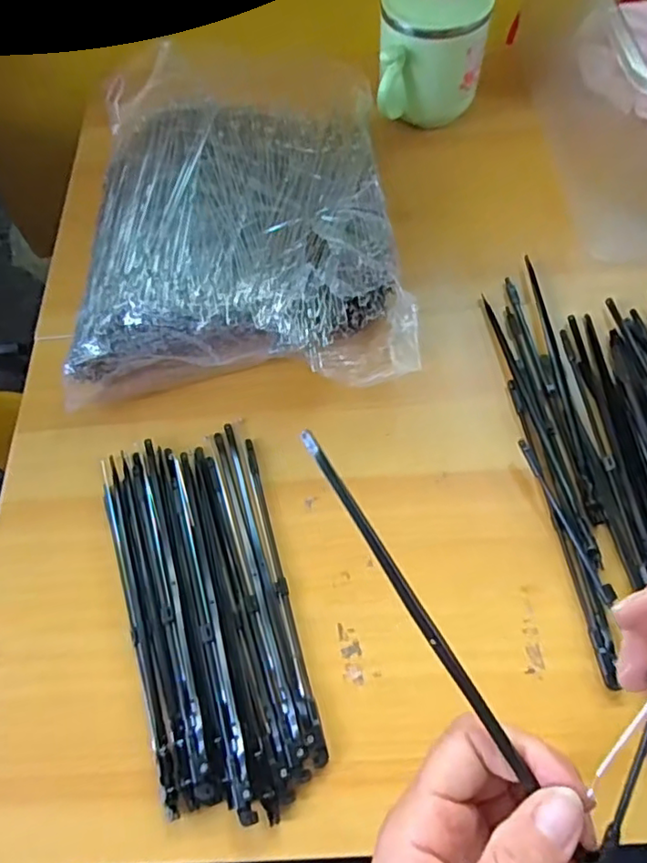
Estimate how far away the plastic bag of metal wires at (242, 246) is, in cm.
40.4
